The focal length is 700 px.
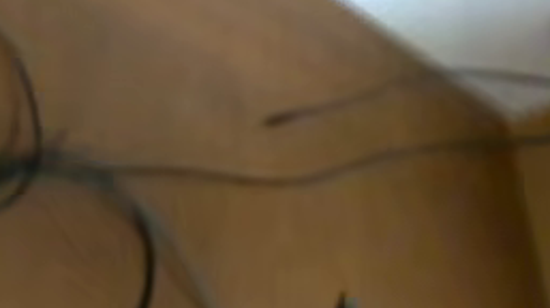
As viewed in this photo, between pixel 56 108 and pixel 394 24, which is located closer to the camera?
pixel 56 108

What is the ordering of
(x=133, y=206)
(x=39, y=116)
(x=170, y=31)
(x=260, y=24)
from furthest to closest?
(x=260, y=24)
(x=170, y=31)
(x=133, y=206)
(x=39, y=116)

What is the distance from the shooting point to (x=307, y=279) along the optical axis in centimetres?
57.4

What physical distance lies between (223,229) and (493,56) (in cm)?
58.2

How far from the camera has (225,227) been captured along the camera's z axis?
50.7cm

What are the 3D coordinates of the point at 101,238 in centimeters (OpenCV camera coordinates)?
(-10.4, 5.1, 40.8)

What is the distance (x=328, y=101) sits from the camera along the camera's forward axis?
0.69 metres

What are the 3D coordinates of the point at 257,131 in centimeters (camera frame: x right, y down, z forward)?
(-1.6, -1.8, 57.6)

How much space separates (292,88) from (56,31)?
26.2 centimetres

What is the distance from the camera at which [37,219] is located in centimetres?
37.3

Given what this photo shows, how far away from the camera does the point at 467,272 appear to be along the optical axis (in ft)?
2.73

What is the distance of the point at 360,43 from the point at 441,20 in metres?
0.14

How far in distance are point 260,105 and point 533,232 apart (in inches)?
23.76

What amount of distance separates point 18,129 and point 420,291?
0.47 metres

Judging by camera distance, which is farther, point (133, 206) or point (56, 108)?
point (133, 206)

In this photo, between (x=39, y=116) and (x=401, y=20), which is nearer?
(x=39, y=116)

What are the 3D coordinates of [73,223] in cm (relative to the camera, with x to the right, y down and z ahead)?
(-11.7, 4.1, 39.4)

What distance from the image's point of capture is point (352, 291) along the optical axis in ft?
2.04

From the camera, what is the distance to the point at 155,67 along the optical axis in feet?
1.62

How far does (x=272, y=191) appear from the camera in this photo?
22.41 inches

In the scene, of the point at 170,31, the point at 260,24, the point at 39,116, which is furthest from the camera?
the point at 260,24

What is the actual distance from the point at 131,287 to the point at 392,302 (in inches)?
12.84

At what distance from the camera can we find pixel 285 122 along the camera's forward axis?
614 mm
